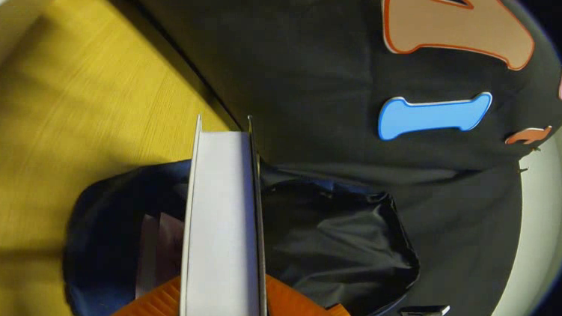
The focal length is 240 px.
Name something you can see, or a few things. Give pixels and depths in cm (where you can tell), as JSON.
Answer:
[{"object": "yellow wooden table", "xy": [49, 145]}, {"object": "book", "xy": [224, 249], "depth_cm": 10.3}, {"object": "blue schoolbag", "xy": [341, 249]}]

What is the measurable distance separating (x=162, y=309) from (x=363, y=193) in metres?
0.249

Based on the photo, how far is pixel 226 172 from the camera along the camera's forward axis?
0.435 feet

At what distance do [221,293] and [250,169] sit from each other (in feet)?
0.255

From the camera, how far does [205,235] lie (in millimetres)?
106

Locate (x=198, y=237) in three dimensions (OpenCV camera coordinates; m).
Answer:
(-0.039, 0.043, 0.105)

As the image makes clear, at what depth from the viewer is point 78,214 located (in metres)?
0.140

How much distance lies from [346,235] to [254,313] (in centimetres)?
20.4

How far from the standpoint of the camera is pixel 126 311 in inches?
2.66

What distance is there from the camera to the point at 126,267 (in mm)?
170

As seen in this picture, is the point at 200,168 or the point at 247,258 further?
the point at 200,168

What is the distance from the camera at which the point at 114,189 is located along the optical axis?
0.178 m

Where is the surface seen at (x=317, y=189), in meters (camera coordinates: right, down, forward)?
(0.043, 0.040, 0.273)

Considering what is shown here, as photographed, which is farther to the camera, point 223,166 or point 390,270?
point 390,270

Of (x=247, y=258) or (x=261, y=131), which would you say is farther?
(x=261, y=131)

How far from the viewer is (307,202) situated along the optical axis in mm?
281

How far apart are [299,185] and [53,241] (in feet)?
0.851

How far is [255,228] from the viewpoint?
0.114m
